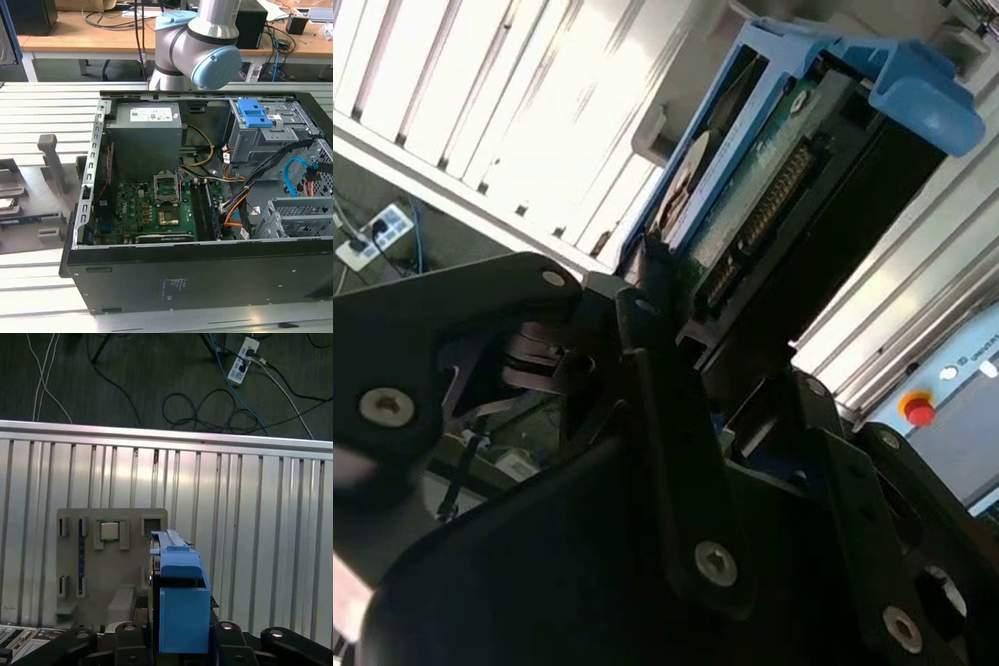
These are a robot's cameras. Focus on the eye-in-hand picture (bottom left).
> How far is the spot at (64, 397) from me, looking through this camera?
Around 1365 millimetres
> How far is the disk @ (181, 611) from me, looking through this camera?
Around 112 millimetres
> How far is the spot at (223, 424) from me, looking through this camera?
Around 1390 millimetres
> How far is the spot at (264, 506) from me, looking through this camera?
Around 531 millimetres
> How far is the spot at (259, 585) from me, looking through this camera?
Around 525 millimetres
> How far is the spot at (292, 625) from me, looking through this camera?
Around 526 millimetres
